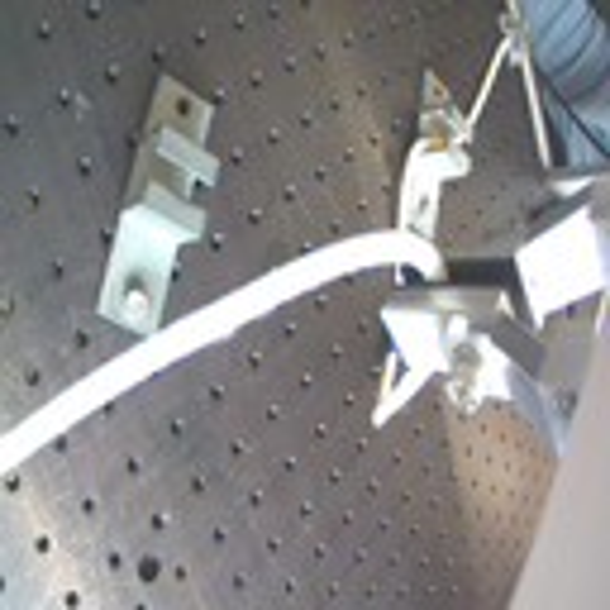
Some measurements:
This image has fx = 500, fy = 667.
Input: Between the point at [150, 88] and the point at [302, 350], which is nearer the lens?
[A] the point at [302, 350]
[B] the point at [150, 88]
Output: B
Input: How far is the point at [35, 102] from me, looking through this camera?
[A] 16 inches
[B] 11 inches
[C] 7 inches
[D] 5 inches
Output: C
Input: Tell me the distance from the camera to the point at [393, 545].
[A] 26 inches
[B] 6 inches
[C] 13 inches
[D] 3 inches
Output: C
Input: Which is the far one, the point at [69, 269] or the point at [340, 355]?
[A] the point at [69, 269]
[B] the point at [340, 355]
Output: B
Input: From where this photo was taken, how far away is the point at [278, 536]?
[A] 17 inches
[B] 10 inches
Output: B
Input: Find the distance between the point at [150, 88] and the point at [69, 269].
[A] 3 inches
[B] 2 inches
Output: A
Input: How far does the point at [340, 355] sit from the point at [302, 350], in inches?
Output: 1 inch
